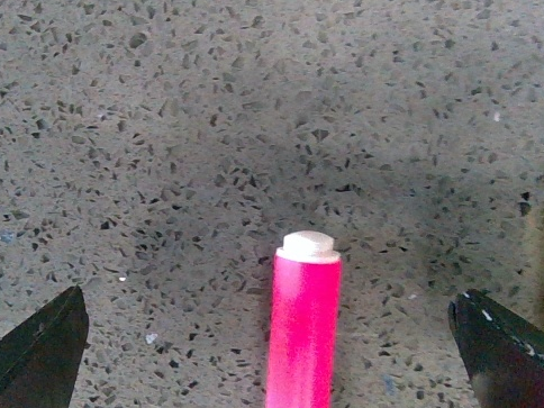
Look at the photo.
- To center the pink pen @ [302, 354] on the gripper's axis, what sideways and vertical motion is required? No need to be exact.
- 1cm right; 1cm down
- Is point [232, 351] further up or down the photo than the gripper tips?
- down
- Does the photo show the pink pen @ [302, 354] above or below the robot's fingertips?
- below
